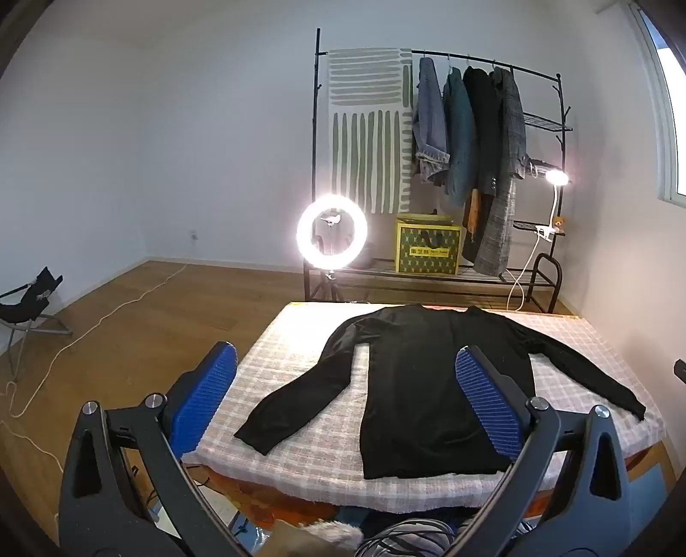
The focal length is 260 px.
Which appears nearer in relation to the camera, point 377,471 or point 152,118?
point 377,471

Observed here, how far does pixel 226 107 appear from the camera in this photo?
1.47 metres

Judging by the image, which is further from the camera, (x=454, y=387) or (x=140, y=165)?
(x=140, y=165)

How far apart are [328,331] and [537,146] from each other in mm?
1541

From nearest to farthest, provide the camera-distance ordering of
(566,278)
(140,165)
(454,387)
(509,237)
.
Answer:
(454,387)
(509,237)
(566,278)
(140,165)

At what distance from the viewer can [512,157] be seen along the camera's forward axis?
88.4 cm

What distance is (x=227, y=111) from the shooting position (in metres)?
1.49

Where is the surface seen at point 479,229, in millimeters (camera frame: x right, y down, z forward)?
(710, -225, 1197)

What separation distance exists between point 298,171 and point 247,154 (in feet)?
1.34

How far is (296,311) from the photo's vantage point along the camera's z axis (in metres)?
0.91

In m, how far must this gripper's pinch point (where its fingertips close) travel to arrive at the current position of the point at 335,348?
0.58

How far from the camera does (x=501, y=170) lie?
951 mm

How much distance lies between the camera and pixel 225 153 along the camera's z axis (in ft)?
5.32

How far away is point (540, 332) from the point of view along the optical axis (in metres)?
0.67

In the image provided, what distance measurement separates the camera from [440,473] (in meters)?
0.33

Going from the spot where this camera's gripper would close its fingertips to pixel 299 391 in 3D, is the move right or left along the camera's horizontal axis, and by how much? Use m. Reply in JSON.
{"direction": "left", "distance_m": 0.095}

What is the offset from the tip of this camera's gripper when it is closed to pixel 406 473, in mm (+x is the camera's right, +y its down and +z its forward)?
(112, 306, 210)

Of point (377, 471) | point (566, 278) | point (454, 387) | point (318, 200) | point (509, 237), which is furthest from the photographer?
point (566, 278)

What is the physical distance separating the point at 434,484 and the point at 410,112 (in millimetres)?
1392

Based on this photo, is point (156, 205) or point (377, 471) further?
point (156, 205)

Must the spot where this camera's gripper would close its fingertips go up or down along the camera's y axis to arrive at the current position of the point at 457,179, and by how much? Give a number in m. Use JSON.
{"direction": "up", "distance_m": 0.448}

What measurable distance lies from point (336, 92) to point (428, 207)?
0.80 metres

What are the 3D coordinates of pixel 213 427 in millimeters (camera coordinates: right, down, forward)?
(-276, 332, 445)

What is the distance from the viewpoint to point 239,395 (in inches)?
21.24

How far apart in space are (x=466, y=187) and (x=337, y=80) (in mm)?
820

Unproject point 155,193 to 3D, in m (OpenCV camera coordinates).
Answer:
(-1.668, -0.719, 1.847)

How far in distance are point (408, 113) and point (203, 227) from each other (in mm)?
1725
